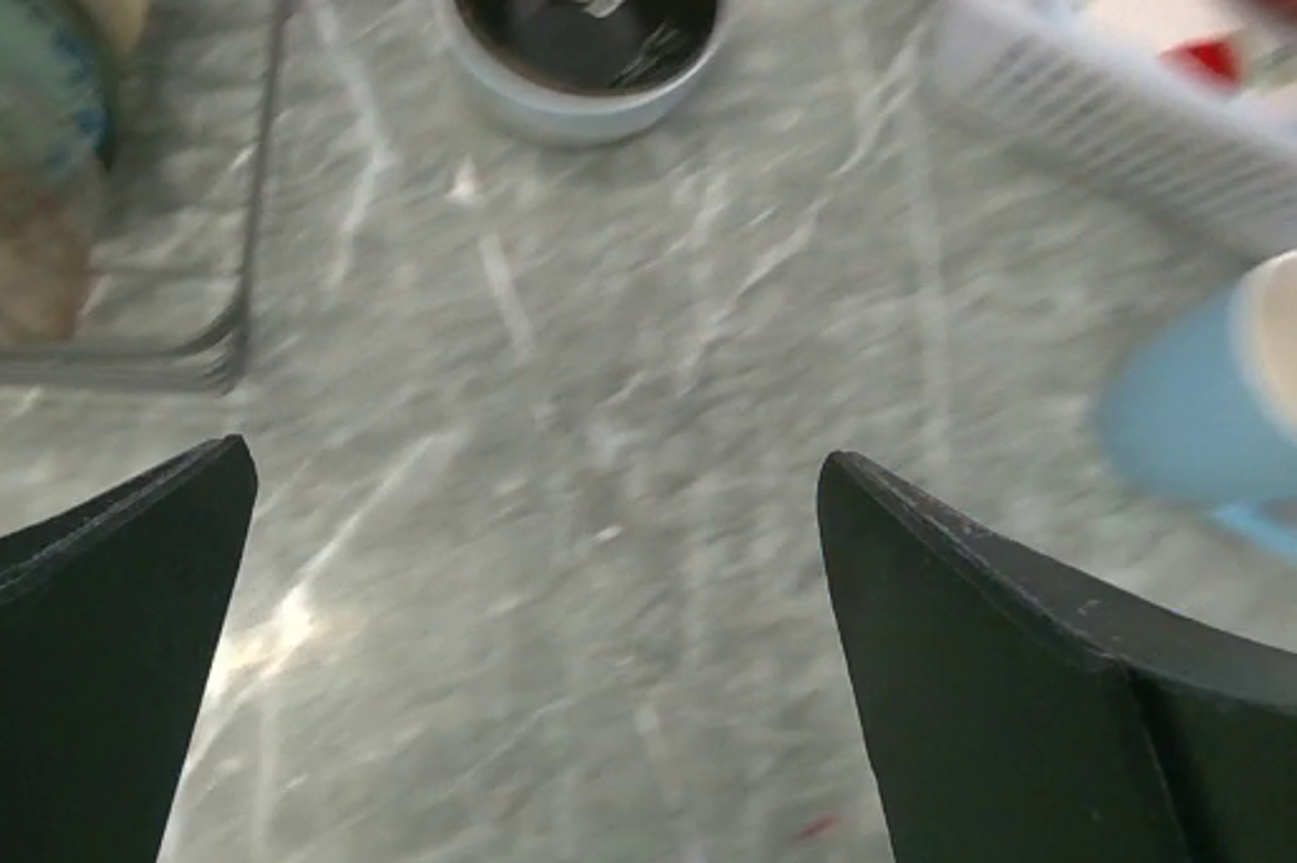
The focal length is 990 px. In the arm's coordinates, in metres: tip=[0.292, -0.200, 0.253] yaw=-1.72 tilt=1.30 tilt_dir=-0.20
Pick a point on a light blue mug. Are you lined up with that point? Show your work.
Light blue mug: at (1245, 410)
Where the gripper would land if lowered straight down: (457, 653)
Offset right in the image ~ 0.261 m
Offset up in the image ~ 0.076 m
Image right, in the arm's axes = (cos(yaw), sin(yaw)) = (cos(-1.72), sin(-1.72)) = (-0.149, -0.989)
Image up, in the arm's axes = (-sin(yaw), cos(yaw)) = (0.989, -0.149)
Move = offset right * image right + offset up * image up = 0.261 * (-0.149, -0.989) + 0.076 * (0.989, -0.149) = (0.036, -0.269) m
Target = tip + move = (0.292, -0.200) + (0.036, -0.269) = (0.328, -0.469) m
Distance to move = sqrt(0.036**2 + (-0.269)**2) = 0.271 m
Lined up (within 0.02 m)? 0.271 >= 0.02, so no
